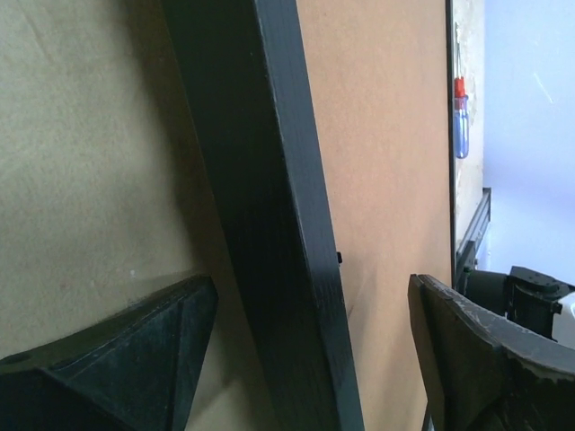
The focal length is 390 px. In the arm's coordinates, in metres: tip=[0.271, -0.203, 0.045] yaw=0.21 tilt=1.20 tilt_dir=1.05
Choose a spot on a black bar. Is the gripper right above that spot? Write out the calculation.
Black bar: at (235, 36)
Going straight down, the gripper lands at: (235, 273)
Offset right in the image: about -0.048 m
Offset up in the image: about 0.075 m
Image right, in the arm's axes = (cos(yaw), sin(yaw)) = (cos(0.21), sin(0.21)) = (0.978, 0.208)
Image up, in the arm's axes = (-sin(yaw), cos(yaw)) = (-0.208, 0.978)
Move = offset right * image right + offset up * image up = -0.048 * (0.978, 0.208) + 0.075 * (-0.208, 0.978) = (-0.063, 0.063) m
Target = tip + move = (0.271, -0.203) + (-0.063, 0.063) = (0.208, -0.140) m
Distance to move = sqrt((-0.063)^2 + 0.063^2) = 0.089 m
Lined up (within 0.02 m)? 0.089 >= 0.02, so no
